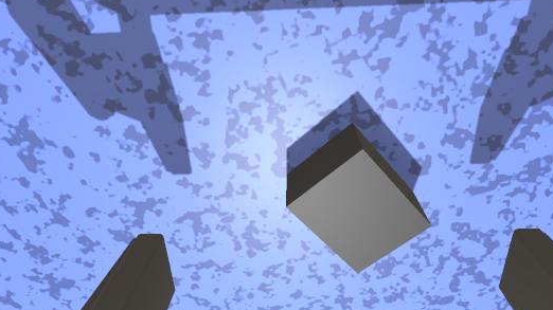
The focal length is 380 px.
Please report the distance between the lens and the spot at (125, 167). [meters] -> 0.14 meters.
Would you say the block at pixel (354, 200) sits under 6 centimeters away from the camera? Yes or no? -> No.
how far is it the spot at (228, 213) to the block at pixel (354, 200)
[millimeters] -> 52 millimeters.
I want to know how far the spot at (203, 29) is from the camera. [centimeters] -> 12 centimeters.
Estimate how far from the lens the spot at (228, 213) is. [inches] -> 6 inches.
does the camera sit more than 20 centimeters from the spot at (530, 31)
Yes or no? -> No.
